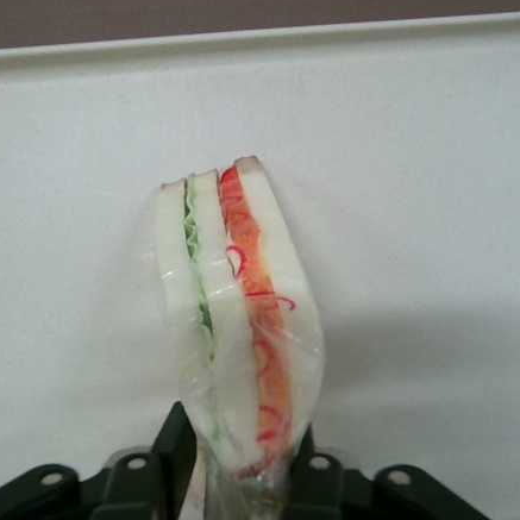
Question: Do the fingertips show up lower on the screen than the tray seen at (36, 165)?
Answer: Yes.

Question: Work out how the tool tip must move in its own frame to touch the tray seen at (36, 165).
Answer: Left 3.8 in / up 3.7 in / forward 2.4 in.

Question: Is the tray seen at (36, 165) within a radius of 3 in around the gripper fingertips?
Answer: No.

